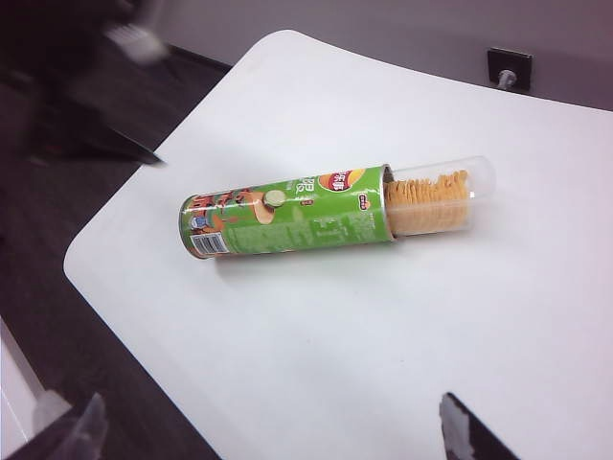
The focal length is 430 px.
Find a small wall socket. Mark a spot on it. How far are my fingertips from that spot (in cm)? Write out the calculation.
Where the fingertips would meet: pixel (271, 398), depth ≈ 9.6 cm
Small wall socket: pixel (501, 59), depth ≈ 88.2 cm
Forward = object depth - fingertip depth = 88.2 - 9.6 = 78.6 cm
Right of the fingertips ≈ 39.0 cm
Down from the fingertips ≈ -37.7 cm
Straight-line distance = √(forward² + right² + down²) = √(78.6² + 39.0² + (-37.7)²) = 95.5 cm
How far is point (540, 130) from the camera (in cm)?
41.8
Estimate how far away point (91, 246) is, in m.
0.563
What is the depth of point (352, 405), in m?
0.346
